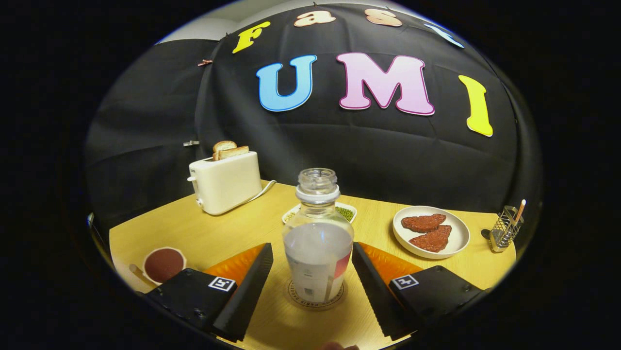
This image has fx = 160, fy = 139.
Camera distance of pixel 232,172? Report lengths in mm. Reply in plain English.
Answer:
Around 398 mm.
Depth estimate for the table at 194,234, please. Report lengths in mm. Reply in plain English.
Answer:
Around 299 mm.
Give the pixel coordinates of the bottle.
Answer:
318,238
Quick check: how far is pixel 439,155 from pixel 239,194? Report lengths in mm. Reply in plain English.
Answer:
Around 667 mm.
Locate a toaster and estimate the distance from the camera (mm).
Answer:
225,182, 385 mm
